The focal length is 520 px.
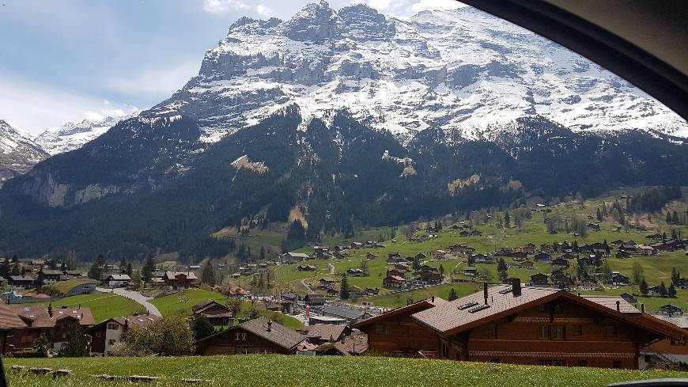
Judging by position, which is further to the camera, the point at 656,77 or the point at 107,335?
the point at 107,335

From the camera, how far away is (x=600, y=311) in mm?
31984

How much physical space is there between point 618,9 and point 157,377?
1505 cm

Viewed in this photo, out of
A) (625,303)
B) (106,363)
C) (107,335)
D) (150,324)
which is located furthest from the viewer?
(107,335)

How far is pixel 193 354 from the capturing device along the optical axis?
51.2m

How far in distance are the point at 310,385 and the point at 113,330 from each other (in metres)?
61.6

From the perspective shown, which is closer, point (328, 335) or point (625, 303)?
point (625, 303)

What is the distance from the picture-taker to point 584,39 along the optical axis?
9.65 ft

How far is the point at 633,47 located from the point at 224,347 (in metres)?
50.5

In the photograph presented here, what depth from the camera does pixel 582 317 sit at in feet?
106

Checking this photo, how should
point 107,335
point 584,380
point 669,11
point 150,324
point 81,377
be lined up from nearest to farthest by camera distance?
point 669,11 < point 81,377 < point 584,380 < point 150,324 < point 107,335

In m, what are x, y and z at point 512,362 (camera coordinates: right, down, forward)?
(10.26, 10.28, 31.86)

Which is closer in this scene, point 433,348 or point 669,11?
point 669,11

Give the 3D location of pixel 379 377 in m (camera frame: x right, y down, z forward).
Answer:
(1.17, 6.00, 16.98)

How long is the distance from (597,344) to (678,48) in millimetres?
33990

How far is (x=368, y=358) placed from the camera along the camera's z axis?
23.8 metres

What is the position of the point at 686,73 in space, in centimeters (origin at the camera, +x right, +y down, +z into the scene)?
(181, -63, 276)

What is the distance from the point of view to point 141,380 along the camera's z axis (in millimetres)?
14258

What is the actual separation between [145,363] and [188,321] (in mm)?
50930

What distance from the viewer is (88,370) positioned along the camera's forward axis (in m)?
18.1

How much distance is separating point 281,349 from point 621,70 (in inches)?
1862

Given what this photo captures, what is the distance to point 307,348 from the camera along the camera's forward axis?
66.7 metres

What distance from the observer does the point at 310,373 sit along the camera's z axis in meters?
17.5
